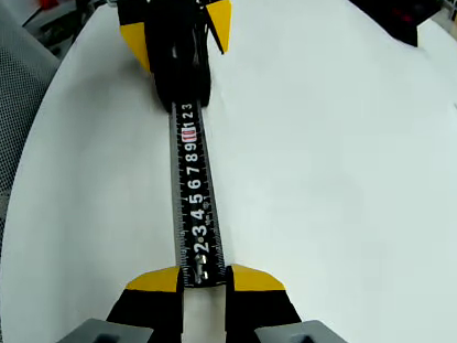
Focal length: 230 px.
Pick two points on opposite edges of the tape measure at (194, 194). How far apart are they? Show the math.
True size ~ 2.5 cm
Opposite edges: (173, 198), (213, 192)
Size in pixels = sqrt((213 - 173)**2 + (198 - 192)**2) = 40 px
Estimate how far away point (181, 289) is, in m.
0.09
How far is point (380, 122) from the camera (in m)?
0.18
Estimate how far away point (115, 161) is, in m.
0.17
